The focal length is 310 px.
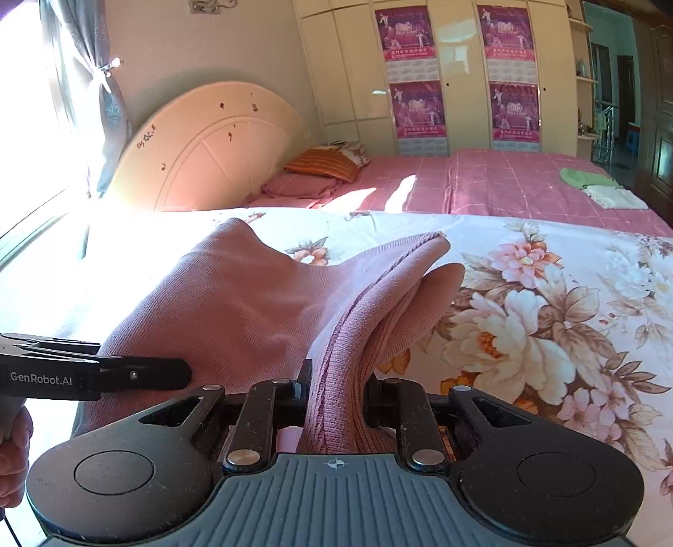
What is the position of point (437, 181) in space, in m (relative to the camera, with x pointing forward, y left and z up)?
(1.384, -0.473, 0.531)

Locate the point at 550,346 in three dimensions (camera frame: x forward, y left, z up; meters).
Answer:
(0.226, -0.185, -0.047)

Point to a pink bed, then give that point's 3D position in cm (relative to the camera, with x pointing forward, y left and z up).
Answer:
(505, 181), at (114.3, -70.9, 47.1)

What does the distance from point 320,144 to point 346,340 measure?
8.097ft

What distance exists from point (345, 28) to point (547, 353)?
2456mm

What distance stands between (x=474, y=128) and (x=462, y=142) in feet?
0.482

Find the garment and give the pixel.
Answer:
(253, 303)

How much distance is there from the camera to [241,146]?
1358 millimetres

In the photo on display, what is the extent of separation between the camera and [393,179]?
1494 millimetres

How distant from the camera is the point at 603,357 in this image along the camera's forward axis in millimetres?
198

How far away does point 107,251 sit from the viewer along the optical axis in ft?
1.714

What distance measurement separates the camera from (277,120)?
5.296ft

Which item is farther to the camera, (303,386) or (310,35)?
(310,35)

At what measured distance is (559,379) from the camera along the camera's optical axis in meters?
0.200

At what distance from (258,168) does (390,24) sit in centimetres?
147.7

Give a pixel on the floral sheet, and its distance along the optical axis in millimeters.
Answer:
[547, 316], 252 millimeters

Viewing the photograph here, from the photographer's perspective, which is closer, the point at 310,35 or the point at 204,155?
the point at 204,155

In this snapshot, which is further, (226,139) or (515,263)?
(226,139)

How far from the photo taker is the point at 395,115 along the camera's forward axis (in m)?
2.053

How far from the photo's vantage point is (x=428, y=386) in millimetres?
229
